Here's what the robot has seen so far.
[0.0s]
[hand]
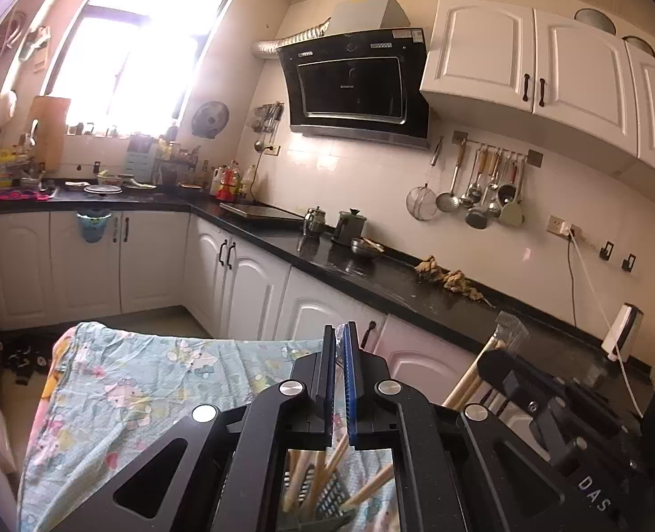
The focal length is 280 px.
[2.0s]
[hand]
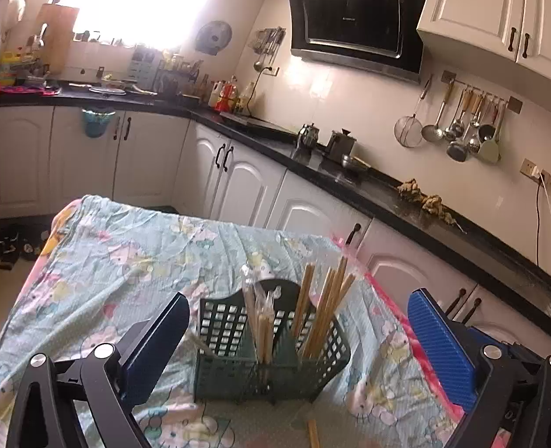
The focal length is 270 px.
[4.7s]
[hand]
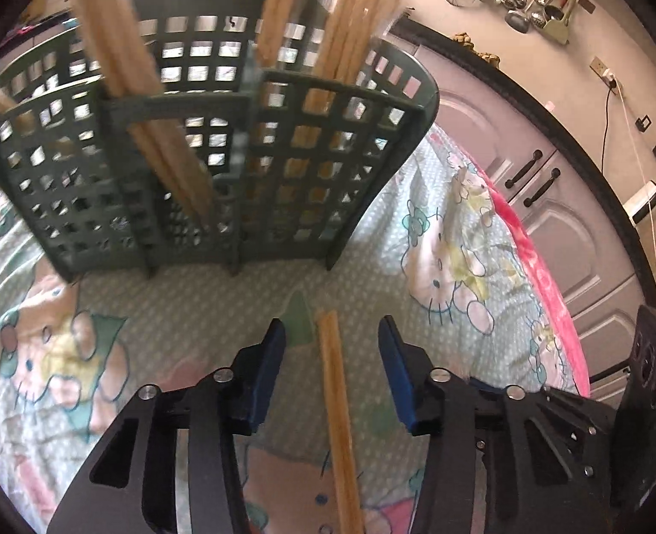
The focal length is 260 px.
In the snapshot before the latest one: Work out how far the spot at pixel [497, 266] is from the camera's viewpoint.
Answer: The camera is 25.9 inches from the spot at pixel [497, 266].
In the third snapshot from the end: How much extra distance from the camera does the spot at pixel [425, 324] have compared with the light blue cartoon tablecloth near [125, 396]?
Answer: Looks like 12.7 inches.
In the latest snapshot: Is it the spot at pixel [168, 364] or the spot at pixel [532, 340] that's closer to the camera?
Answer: The closer one is the spot at pixel [168, 364].
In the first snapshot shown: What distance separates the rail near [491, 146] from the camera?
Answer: The rail near [491, 146] sits about 39.3 inches away.
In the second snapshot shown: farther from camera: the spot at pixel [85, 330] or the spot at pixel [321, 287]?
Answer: Probably the spot at pixel [321, 287].
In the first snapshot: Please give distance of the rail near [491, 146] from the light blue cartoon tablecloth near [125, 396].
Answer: About 58.5 inches.
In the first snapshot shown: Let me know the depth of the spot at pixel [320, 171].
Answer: 61.3 inches.
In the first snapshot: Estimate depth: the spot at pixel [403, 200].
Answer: It's about 50.1 inches away.
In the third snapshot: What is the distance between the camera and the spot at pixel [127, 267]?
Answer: That's 4.4 inches.
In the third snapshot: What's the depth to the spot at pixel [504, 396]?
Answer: I'd estimate 2.5 inches.
